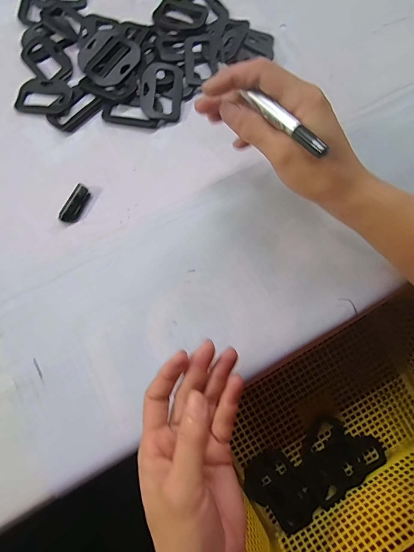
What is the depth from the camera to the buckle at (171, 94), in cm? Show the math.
Edge pixels: (161, 62), (161, 120)
Physical size across the view: about 6.0 cm
Apparent size = 120 - 62 = 58 px
Focal length: about 330 px
Depth = focal length * physical size / apparent size = 330 * 6.0 / 58 = 34.1 cm
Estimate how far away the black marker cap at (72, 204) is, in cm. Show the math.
Edge pixels: (87, 187), (63, 223)
Physical size across the view: about 4.1 cm
Apparent size = sqrt((87 - 63)^2 + (223 - 187)^2) = 43 px
Depth = focal length * physical size / apparent size = 330 * 4.1 / 43 = 31.5 cm
